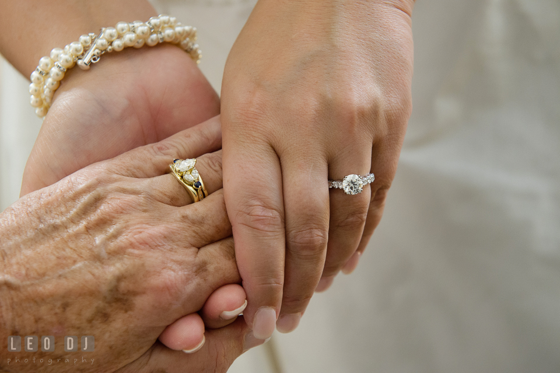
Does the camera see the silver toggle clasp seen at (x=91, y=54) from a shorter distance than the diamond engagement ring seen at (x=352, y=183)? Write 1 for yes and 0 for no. 0
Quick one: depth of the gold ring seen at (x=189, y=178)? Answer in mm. 200mm.
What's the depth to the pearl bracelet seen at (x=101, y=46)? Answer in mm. 216mm.
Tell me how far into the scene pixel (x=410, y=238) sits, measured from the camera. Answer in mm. 265mm.
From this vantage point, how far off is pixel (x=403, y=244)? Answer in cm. 26.7cm.
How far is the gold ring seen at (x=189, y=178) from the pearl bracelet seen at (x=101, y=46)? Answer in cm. 6.7cm.
